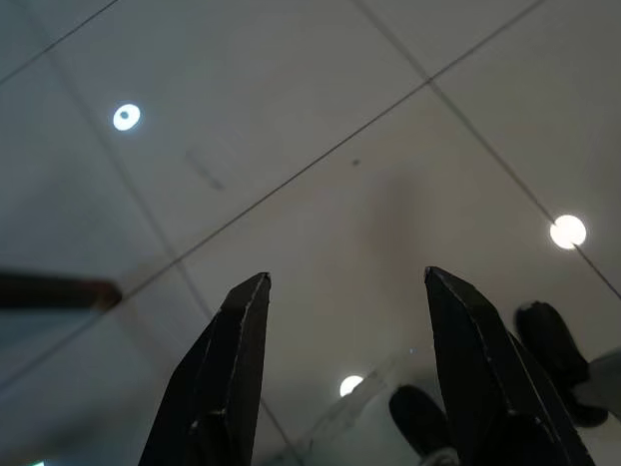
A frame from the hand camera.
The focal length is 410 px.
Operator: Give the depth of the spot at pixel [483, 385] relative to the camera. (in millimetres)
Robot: Approximately 74 millimetres.
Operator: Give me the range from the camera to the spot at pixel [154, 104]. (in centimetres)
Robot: Approximately 85.0 centimetres.
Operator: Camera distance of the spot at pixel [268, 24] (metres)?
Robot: Approximately 0.856 metres.
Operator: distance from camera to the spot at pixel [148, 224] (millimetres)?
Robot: Approximately 772 millimetres.
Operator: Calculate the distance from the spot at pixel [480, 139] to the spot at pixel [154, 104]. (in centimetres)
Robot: Approximately 65.5 centimetres.
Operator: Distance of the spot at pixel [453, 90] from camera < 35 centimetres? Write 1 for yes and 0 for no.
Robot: 0
